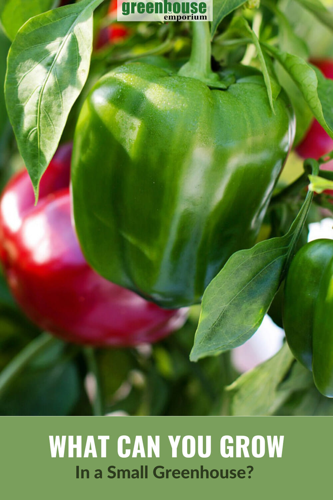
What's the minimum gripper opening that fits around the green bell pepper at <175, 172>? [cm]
~7.4 cm

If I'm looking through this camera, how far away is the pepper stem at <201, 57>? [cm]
~31.1 cm

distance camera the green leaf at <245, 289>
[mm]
~281 mm

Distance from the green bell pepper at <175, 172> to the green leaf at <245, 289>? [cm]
~4.8 cm

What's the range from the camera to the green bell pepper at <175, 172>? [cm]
~28.9 cm

